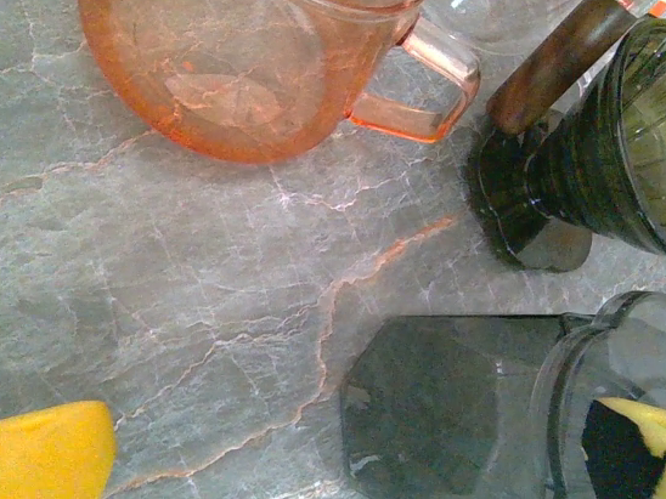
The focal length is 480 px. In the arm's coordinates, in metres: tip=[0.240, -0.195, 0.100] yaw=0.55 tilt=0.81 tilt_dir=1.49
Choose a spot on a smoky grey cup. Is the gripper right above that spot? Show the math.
Smoky grey cup: at (492, 429)
Spot straight below the gripper: (216, 384)
Gap right in the image ≈ 0.050 m
Gap up in the image ≈ -0.008 m
Image right, in the arm's axes = (cos(yaw), sin(yaw)) = (cos(0.55), sin(0.55)) = (0.853, 0.523)
Image up, in the arm's axes = (-sin(yaw), cos(yaw)) = (-0.523, 0.853)
Move = gap right × image right + gap up × image up = 0.050 × (0.853, 0.523) + (-0.008) × (-0.523, 0.853) = (0.047, 0.019) m
Target = tip + move = (0.240, -0.195) + (0.047, 0.019) = (0.287, -0.176) m
Length of the move = √(0.047² + 0.019²) = 0.051 m
Lined up (within 0.02 m)? 0.051 ≥ 0.02, so no
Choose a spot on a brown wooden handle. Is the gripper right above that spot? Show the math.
Brown wooden handle: at (553, 58)
Spot straight below the gripper: (216, 384)
Gap right in the image ≈ 0.112 m
Gap up in the image ≈ 0.124 m
Image right, in the arm's axes = (cos(yaw), sin(yaw)) = (cos(0.55), sin(0.55)) = (0.853, 0.523)
Image up, in the arm's axes = (-sin(yaw), cos(yaw)) = (-0.523, 0.853)
Move = gap right × image right + gap up × image up = 0.112 × (0.853, 0.523) + 0.124 × (-0.523, 0.853) = (0.031, 0.164) m
Target = tip + move = (0.240, -0.195) + (0.031, 0.164) = (0.271, -0.031) m
Length of the move = √(0.031² + 0.164²) = 0.167 m
Lined up (within 0.02 m)? 0.167 ≥ 0.02, so no
